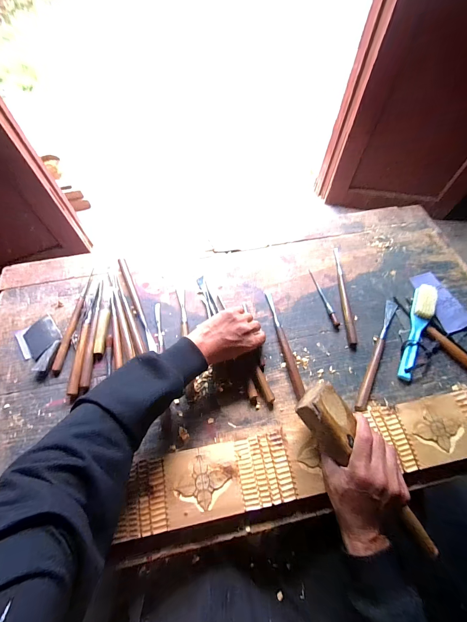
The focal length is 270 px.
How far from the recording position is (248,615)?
0.38 meters

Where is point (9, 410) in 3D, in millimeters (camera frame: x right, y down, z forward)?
(-417, 185, 496)

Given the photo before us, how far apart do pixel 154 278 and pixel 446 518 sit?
3.600ft

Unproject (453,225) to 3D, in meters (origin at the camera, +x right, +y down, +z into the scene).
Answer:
(1.165, -0.456, 1.415)

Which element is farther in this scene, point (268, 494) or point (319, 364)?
point (319, 364)

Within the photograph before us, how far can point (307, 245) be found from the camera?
0.68 m

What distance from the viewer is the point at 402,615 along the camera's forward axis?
0.33 meters

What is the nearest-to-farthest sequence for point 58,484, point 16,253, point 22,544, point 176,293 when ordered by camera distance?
point 22,544 < point 58,484 < point 176,293 < point 16,253

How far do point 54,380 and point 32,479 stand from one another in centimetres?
30.0

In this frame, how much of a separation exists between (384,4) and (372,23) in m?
0.05

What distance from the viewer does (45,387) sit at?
516mm

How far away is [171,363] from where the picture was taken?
1.301 feet

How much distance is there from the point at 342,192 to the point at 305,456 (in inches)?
51.72

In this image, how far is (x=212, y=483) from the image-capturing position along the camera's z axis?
0.41 metres

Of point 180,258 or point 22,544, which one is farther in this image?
point 180,258

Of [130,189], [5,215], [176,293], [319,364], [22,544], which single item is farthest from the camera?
[130,189]

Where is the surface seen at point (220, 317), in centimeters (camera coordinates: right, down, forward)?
(-2.3, 1.1, 46.7)

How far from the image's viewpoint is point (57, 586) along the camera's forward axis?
0.22 metres

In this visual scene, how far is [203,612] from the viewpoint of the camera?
0.38 meters

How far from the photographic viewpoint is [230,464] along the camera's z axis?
0.43 m

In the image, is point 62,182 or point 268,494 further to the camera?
point 62,182

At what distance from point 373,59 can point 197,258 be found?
98.5 cm

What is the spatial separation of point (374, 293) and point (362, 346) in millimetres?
137
